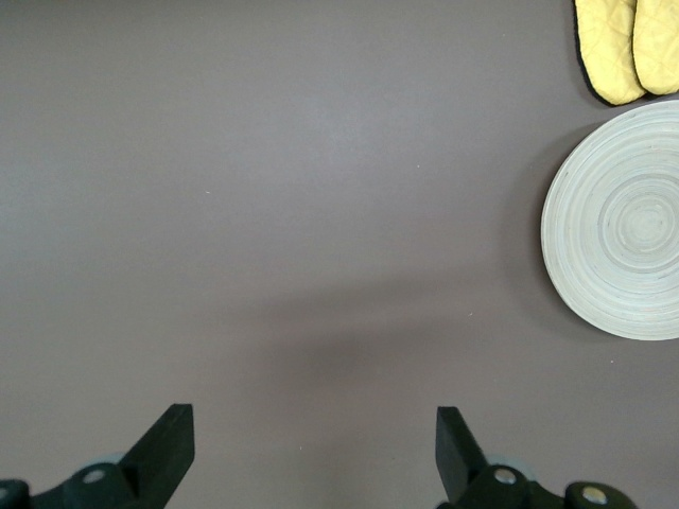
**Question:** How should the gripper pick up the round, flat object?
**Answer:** Grip it gently by the rim

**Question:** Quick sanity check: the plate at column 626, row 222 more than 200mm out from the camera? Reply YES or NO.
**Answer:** YES

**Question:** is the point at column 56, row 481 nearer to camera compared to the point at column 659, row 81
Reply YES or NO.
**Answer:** NO

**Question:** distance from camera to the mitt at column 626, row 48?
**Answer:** Measured from the camera, the mitt at column 626, row 48 is 490mm away.

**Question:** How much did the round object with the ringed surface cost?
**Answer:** Can't tell from the photo

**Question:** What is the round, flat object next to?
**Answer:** It is next to the yellow quilted fabric items.

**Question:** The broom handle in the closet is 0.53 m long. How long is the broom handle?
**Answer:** 0.53 m

